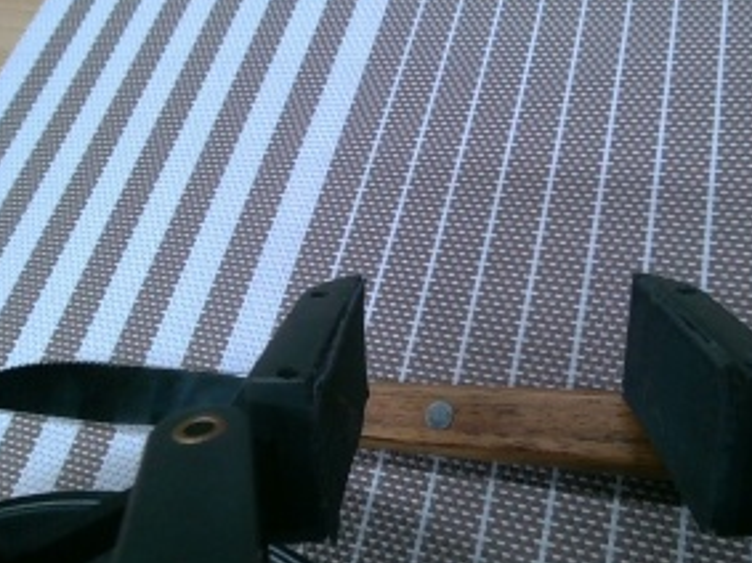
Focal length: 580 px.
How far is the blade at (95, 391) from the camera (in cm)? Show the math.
Physical size ≈ 1.4 cm
Opposite edges: (93, 421), (97, 366)
Size in pixels = √((97 − 93)² + (421 − 366)²) = 55 px
Depth = focal length × physical size ÷ size in pixels = 580 × 1.4 ÷ 55 = 14.8 cm
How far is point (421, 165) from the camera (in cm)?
15.9
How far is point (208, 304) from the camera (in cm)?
15.6
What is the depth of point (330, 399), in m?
0.075
